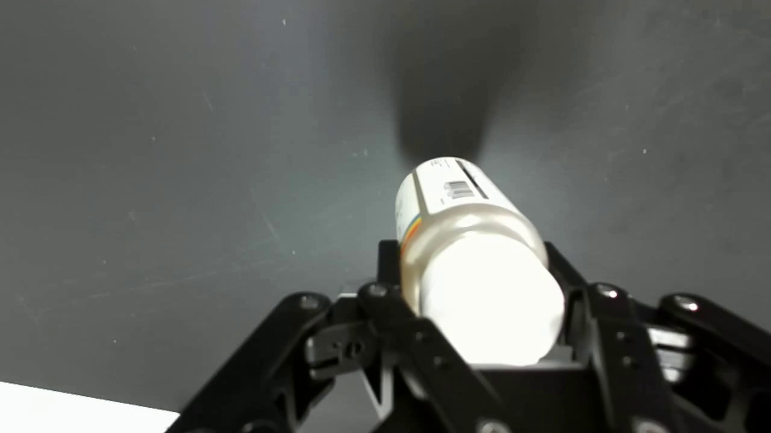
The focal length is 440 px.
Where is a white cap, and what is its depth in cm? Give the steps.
Position in the image: (491, 292)
Edge pixels: (445, 248), (544, 355)
Size in the image = √((544 - 445)² + (355 - 248)²) = 146 px
Actual size ≈ 4.3 cm
Distance from the camera = focal length × actual size / size in the image = 440 × 4.3 / 146 = 13.0 cm
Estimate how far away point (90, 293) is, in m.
0.338
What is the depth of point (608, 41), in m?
0.226
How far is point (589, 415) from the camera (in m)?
0.083
